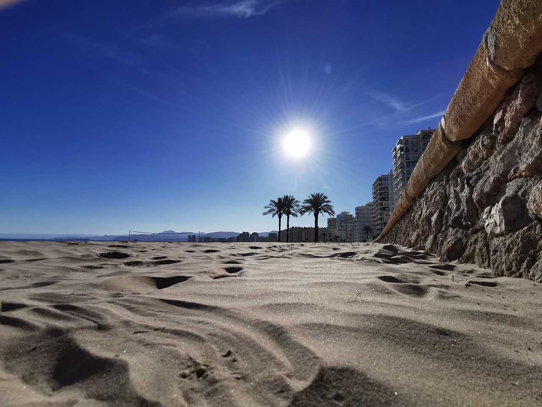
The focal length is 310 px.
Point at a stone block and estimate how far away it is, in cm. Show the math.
Pixel: (476, 96)
Edges: (450, 139), (497, 67)
Span in pixels = sqrt((497 - 450)**2 + (139 - 67)**2) = 86 px
Physical span ~ 45.9 cm
Depth = focal length * physical span / span in pixels = 310 * 45.9 / 86 = 165.5 cm
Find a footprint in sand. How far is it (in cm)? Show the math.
Pixel: (406, 286)
Edges: (377, 277), (427, 293)
Span in pixels = sqrt((427 - 377)**2 + (293 - 277)**2) = 52 px
Physical span ~ 21.8 cm
Depth = focal length * physical span / span in pixels = 310 * 21.8 / 52 = 130.0 cm
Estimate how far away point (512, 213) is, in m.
1.359
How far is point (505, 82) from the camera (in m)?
1.472
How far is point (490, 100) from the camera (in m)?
1.590
